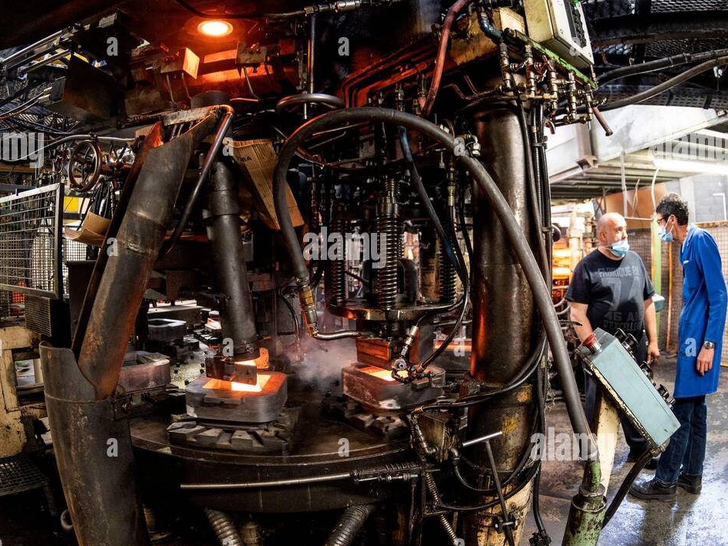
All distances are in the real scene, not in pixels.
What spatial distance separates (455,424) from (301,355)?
2.63 meters

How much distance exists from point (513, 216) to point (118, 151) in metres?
4.03

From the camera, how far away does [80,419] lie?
90.6 inches

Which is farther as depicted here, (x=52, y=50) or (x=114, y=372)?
(x=52, y=50)

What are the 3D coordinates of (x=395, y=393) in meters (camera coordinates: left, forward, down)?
(-0.22, 3.19, 0.89)

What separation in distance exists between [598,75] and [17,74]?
7.32m

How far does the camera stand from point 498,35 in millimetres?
2572

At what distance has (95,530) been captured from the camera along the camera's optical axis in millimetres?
2324

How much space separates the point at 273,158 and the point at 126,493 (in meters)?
2.30

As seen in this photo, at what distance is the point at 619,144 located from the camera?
7933 mm

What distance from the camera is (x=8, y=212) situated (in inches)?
145

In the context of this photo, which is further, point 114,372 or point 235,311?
point 235,311

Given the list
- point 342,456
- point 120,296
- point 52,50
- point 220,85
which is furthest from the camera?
point 52,50

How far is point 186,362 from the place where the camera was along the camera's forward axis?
497 cm

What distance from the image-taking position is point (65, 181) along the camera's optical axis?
9.88 feet

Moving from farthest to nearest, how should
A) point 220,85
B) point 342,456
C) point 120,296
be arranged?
point 220,85 → point 342,456 → point 120,296

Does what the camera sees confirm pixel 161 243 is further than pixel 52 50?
No

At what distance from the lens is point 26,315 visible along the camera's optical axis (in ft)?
12.6

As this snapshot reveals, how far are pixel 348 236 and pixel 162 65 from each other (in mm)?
2204

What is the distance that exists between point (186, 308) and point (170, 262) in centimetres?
383

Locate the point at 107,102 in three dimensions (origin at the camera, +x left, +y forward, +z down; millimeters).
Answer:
(2433, 4080, -1605)

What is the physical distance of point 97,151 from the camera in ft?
10.6

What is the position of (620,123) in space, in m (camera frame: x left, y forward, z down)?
(-4.48, 7.97, -2.62)
